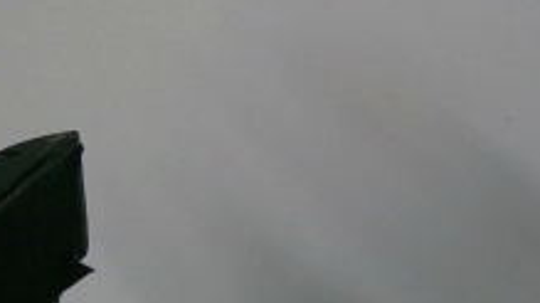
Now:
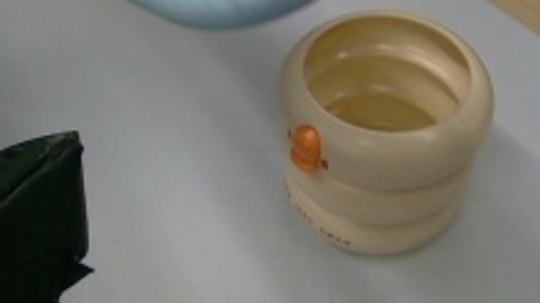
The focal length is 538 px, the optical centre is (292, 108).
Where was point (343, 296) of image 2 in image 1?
out of view
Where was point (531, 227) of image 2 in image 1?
out of view
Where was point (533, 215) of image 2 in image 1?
out of view
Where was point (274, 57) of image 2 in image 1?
out of view
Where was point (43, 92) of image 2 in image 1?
out of view
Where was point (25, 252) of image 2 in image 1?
on the gripper
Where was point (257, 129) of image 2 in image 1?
out of view
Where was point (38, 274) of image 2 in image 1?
on the gripper
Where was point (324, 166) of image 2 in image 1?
out of view
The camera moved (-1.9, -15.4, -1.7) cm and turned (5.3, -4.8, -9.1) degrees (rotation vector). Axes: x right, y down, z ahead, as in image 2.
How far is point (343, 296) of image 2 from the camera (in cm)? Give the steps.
Match in image 1: out of view, so can't triangulate
Depth by eye ≈ 28.1 cm
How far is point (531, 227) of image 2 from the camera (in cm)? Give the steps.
Match in image 1: out of view, so can't triangulate
Depth by eye ≈ 30.2 cm
